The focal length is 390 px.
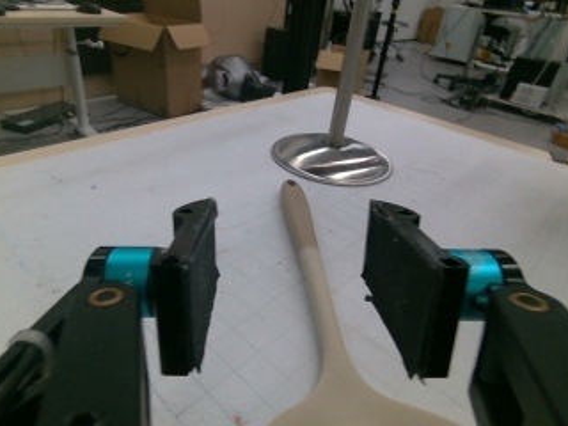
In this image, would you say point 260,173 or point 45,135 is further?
point 45,135

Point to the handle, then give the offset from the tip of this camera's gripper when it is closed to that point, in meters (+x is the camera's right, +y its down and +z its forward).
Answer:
(316, 267), offset (0.023, 0.033, 0.176)

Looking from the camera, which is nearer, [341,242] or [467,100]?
[341,242]

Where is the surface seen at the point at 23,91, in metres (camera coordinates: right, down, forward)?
(-1.494, -0.701, 2.092)

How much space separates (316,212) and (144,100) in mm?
2237

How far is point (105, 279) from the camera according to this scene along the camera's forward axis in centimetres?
6.9

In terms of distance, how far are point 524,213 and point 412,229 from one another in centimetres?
40.4

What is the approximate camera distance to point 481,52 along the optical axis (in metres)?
3.912

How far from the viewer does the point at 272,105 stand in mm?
647

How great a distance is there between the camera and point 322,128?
1.892 ft

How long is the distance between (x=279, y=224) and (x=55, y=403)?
1.008 feet

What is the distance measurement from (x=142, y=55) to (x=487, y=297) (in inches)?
95.76

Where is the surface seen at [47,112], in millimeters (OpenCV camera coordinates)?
(-1300, -552, 2011)

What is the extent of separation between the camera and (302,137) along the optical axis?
51.8 cm

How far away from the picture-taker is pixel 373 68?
3.359 m

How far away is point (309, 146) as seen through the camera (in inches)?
19.51

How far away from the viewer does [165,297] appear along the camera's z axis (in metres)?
0.068

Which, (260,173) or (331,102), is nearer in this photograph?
(260,173)
